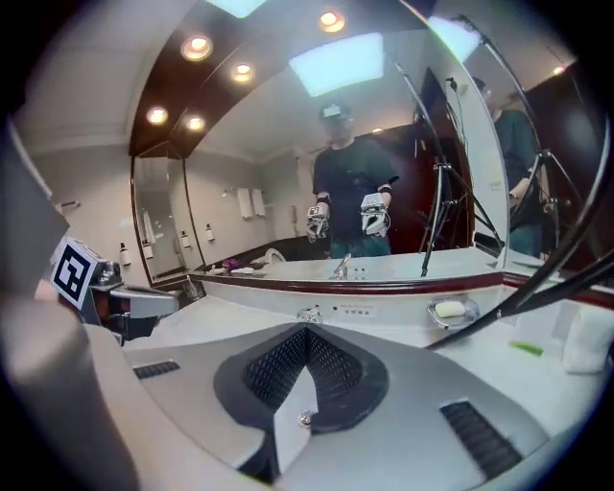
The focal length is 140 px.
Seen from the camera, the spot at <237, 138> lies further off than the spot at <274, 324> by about 996 mm.
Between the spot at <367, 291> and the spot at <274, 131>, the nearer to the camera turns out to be the spot at <367, 291>.
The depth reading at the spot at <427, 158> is 1055 mm.
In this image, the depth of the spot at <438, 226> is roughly 362 mm.
